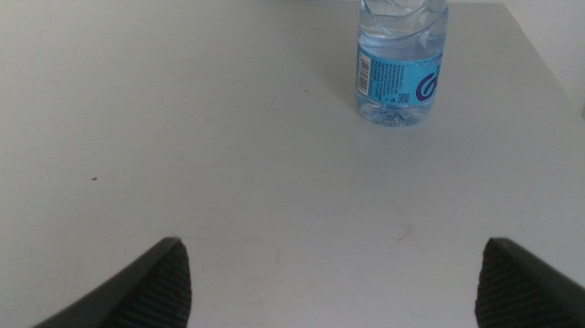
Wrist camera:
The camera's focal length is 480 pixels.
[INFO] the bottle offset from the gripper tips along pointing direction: 24.2 centimeters
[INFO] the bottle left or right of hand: Right
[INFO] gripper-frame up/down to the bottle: Up: 3.9 centimeters
